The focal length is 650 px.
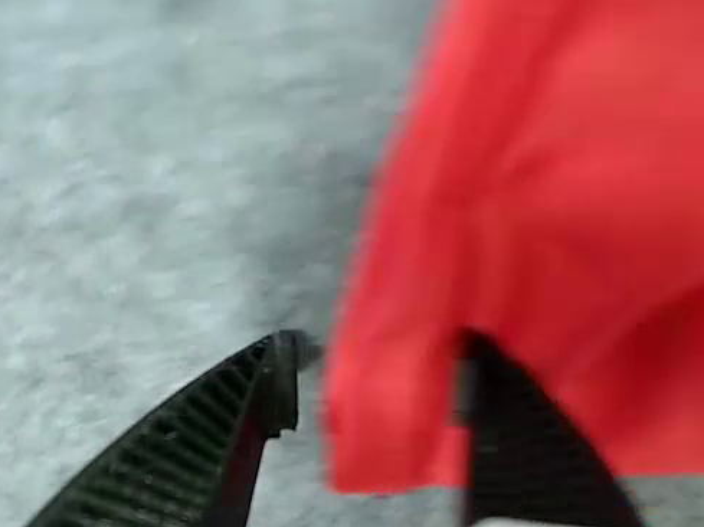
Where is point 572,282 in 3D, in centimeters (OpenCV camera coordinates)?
(4.7, 0.4, 14.3)

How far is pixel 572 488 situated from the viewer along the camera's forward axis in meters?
0.088

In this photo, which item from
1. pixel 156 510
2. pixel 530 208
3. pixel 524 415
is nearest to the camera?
pixel 156 510

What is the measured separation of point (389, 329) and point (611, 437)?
0.056m

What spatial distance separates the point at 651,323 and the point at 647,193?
0.101 feet

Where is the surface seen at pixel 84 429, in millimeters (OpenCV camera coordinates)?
(-66, 41, 159)

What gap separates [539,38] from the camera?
124 millimetres

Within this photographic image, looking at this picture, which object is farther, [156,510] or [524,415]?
[524,415]

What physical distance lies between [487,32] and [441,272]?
1.89 inches

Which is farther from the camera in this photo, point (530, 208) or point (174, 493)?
point (530, 208)

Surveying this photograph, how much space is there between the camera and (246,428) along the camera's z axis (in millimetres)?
107

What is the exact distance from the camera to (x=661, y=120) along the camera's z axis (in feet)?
0.431

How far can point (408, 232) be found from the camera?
0.134 metres

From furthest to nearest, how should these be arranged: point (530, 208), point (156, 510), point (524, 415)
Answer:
point (530, 208), point (524, 415), point (156, 510)

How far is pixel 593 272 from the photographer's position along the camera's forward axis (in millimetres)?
143

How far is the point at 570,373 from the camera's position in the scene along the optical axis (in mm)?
148

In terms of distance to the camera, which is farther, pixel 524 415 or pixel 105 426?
pixel 105 426

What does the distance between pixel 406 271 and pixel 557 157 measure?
0.125 ft

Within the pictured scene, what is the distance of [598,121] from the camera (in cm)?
13.2

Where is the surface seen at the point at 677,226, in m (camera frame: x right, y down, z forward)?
(0.067, -0.008, 0.139)

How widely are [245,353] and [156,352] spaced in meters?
0.037

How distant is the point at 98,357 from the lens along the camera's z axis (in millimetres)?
152
